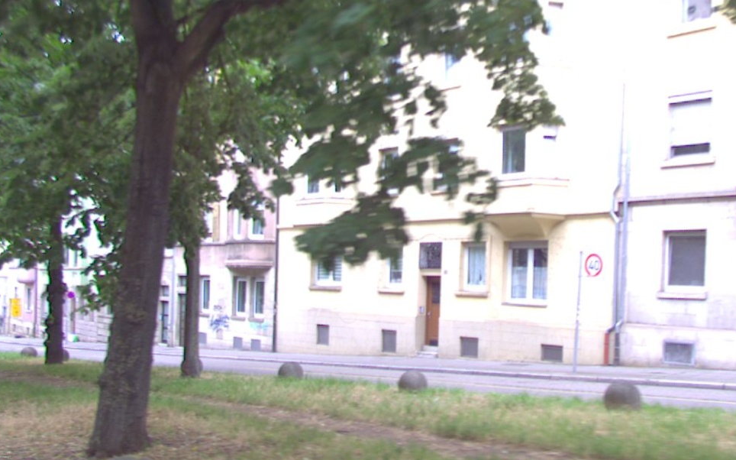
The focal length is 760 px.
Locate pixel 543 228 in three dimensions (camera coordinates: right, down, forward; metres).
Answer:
(5.03, -0.04, 21.36)

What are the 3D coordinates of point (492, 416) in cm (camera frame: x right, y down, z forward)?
(151, 221, 901)

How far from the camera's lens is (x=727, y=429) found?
7500 millimetres

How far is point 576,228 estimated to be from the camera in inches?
822

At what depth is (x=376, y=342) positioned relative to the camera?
26.9 metres

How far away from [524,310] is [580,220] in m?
3.18

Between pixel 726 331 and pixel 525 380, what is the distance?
5035 mm

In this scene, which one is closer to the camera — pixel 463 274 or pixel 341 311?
pixel 463 274

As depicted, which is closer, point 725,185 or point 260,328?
point 725,185

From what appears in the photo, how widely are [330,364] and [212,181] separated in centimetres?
1870

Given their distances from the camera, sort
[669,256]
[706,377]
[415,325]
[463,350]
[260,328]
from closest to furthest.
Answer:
[706,377] → [669,256] → [463,350] → [415,325] → [260,328]

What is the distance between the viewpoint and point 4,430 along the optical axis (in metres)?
9.61

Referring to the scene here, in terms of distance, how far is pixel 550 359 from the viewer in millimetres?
21331

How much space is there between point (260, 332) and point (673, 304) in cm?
1897

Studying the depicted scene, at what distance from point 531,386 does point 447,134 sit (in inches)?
564

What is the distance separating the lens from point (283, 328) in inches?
1236

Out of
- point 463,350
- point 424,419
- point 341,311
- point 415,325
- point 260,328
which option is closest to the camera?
point 424,419

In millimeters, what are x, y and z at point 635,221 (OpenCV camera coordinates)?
(7018, -251, 19389)

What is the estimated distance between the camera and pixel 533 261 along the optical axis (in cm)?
2227

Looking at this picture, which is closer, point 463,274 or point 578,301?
point 578,301

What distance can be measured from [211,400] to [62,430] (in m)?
3.02

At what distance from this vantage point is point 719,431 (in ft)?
24.3

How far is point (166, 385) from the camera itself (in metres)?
16.1
